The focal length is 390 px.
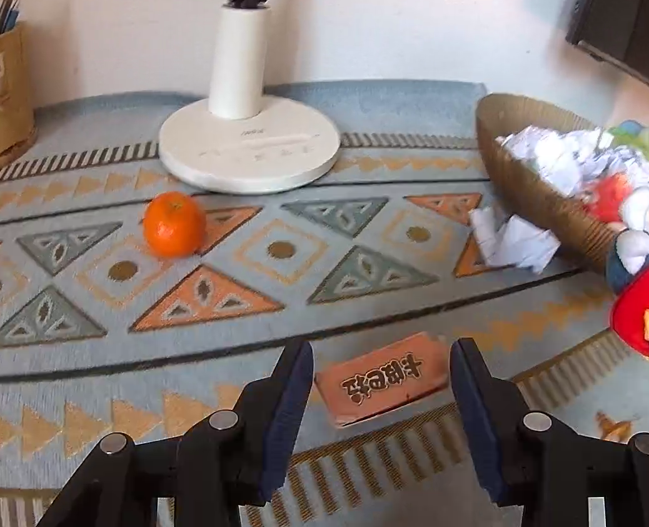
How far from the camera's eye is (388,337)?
0.20 metres

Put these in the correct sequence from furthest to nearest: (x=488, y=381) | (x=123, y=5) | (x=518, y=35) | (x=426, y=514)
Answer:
1. (x=518, y=35)
2. (x=123, y=5)
3. (x=426, y=514)
4. (x=488, y=381)

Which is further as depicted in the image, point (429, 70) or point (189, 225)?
point (429, 70)

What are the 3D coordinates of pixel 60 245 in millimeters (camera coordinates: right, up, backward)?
(-175, 10, -210)

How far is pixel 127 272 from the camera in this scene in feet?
0.68

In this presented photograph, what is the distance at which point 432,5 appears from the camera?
1.166 ft

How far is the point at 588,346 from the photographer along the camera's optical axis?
0.21 m

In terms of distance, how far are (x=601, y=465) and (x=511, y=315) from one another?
18.1 cm

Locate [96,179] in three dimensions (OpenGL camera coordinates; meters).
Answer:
(-0.182, 0.063, -0.260)

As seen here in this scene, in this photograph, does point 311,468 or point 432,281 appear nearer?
point 311,468

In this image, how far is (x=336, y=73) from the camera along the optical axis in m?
0.40

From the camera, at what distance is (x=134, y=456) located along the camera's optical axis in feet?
0.23

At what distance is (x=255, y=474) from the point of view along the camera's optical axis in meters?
0.07

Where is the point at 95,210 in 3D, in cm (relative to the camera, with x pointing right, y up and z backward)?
(-16.3, 3.5, -23.6)

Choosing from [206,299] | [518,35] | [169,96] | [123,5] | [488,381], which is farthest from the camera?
[518,35]

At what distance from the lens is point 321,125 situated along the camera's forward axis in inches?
13.07

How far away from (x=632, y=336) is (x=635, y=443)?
8.9cm

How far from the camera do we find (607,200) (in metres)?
0.22

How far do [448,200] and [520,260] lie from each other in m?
0.10

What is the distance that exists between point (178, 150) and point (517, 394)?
0.27 m

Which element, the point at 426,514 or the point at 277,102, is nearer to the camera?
the point at 426,514

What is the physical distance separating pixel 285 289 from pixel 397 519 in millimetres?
134

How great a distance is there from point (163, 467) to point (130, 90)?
0.39 metres
